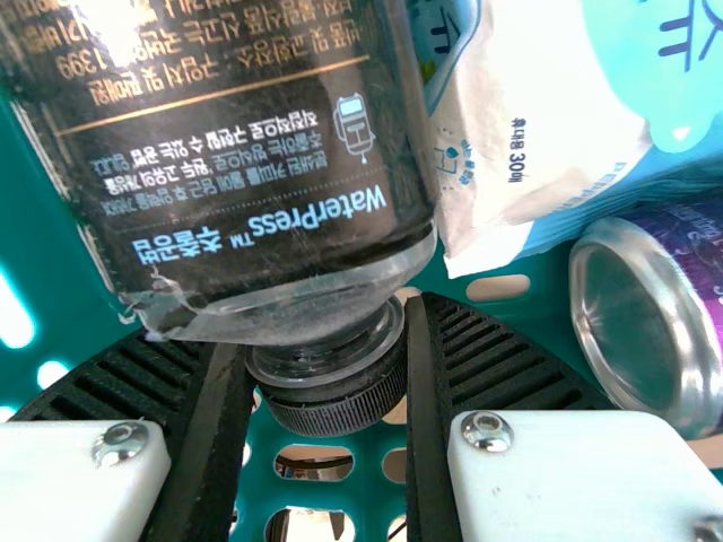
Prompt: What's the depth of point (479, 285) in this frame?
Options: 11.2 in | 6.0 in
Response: 6.0 in

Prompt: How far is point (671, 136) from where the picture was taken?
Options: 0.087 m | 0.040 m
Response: 0.087 m

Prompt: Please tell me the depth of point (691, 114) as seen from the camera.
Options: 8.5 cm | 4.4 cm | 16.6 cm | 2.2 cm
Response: 8.5 cm

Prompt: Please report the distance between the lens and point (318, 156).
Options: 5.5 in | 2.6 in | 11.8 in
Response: 2.6 in

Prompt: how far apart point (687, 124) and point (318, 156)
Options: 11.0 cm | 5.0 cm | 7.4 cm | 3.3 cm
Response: 7.4 cm

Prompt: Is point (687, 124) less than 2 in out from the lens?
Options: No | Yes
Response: No

